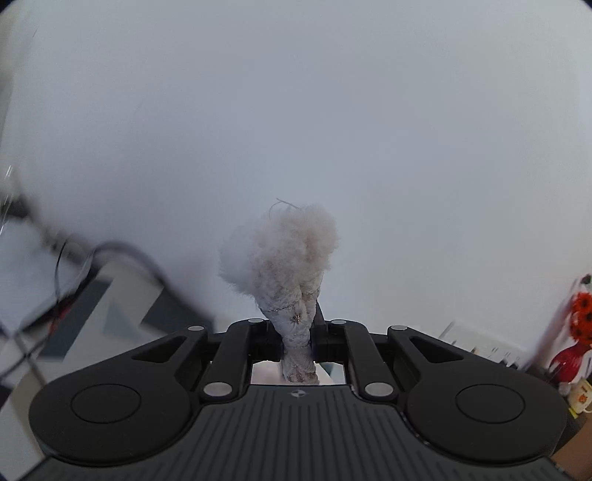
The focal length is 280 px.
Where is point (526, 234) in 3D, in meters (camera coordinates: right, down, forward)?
(0.421, -0.019, 0.379)

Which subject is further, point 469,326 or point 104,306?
point 469,326

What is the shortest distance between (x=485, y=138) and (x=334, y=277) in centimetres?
30.2

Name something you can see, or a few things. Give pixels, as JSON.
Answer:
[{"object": "garment", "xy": [285, 255]}]

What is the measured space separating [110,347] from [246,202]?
0.758 feet

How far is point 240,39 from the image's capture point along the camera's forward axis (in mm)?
250

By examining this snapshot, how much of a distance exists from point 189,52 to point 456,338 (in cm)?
61.9

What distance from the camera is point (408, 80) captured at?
0.914ft

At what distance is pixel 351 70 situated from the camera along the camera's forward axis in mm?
273

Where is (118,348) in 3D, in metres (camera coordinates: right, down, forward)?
(-0.192, 0.112, 0.238)

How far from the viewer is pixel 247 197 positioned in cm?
32.1

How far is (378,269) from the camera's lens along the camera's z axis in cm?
37.0

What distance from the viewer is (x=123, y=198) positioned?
30.6cm

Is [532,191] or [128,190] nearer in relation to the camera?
[128,190]

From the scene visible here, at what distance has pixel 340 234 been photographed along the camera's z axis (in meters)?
0.346

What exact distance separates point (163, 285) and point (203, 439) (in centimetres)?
34.8

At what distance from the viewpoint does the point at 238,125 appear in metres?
0.288
